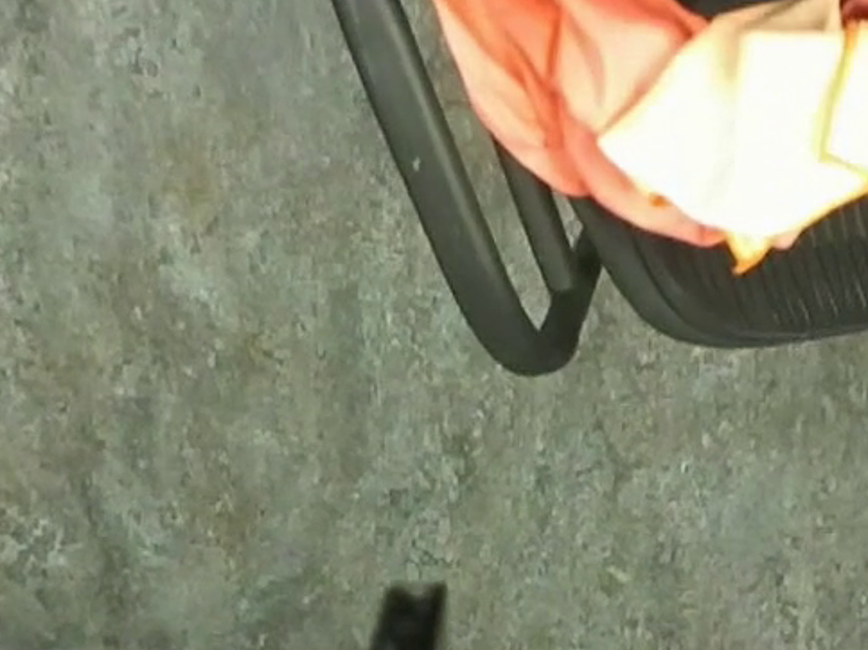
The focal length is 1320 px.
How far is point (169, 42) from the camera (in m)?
1.386
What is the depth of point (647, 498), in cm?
163.0
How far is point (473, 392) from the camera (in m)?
1.579
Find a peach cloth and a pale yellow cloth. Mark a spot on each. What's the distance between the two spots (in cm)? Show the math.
Peach cloth: pixel (561, 22), depth ≈ 74.4 cm
Pale yellow cloth: pixel (753, 139), depth ≈ 71.0 cm
Gap in the image plane ≈ 12.7 cm
Depth gap = 74.4 − 71.0 = 3.4 cm
Total distance = √(gap in the image plane² + depth gap²) = √(12.7² + 3.4²) = 13.1 cm
